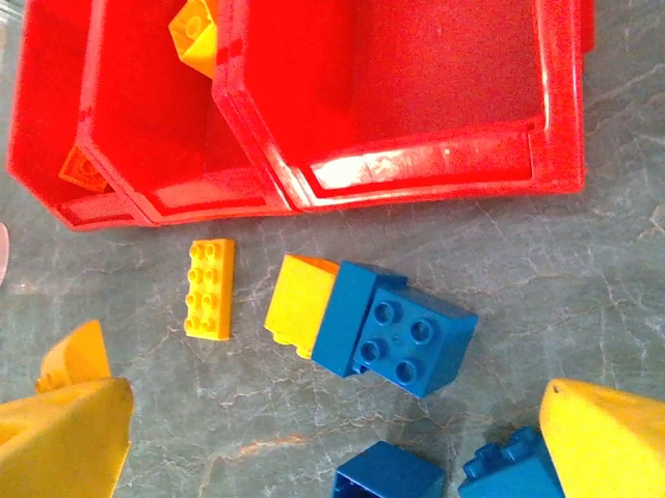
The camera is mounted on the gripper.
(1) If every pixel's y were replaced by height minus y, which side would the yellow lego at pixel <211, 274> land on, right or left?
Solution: left
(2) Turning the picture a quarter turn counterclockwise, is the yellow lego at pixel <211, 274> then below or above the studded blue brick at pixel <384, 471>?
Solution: below
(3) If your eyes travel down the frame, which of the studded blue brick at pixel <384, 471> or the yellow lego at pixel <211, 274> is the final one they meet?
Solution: the studded blue brick
